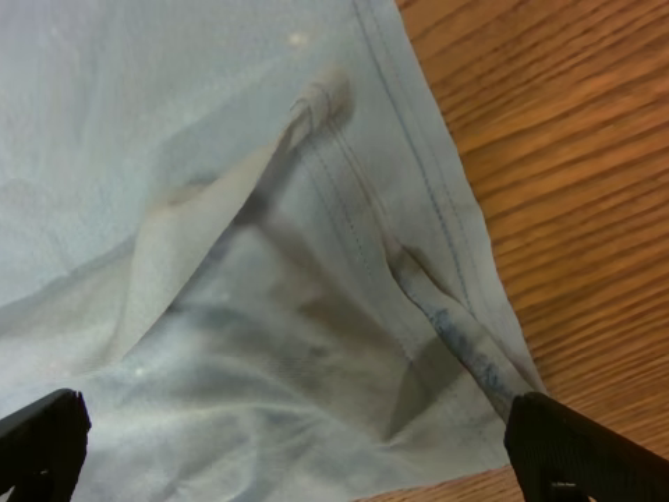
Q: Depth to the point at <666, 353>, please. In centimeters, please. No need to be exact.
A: 19 cm.
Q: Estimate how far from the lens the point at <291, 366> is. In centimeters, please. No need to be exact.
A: 19 cm.
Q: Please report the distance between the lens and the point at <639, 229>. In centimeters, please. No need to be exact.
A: 18 cm.
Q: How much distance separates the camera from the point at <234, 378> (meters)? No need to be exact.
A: 0.19 m.
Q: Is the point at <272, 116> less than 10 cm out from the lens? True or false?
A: False.
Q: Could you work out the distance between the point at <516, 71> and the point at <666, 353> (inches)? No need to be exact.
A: 5 in.
